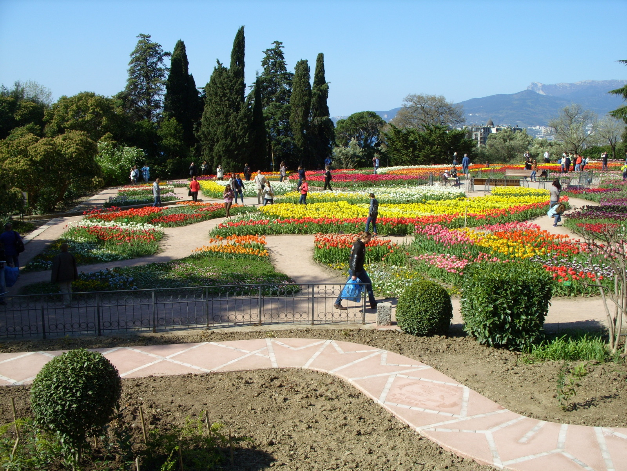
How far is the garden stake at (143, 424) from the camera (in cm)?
458.6
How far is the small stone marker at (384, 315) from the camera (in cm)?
806.2
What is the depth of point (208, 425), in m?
4.58
